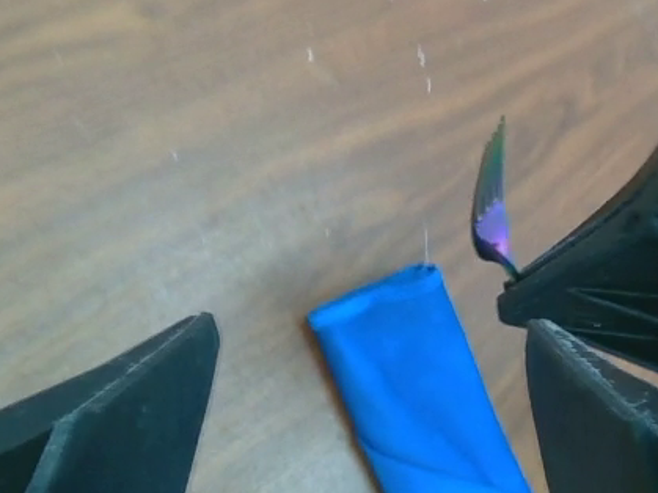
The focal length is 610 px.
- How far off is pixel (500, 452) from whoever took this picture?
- 0.35m.
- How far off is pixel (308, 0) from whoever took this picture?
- 0.40m.
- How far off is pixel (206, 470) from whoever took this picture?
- 0.31m.
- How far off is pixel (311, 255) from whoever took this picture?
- 0.36m.
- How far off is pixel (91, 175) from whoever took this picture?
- 0.33m.
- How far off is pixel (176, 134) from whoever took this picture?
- 0.35m.
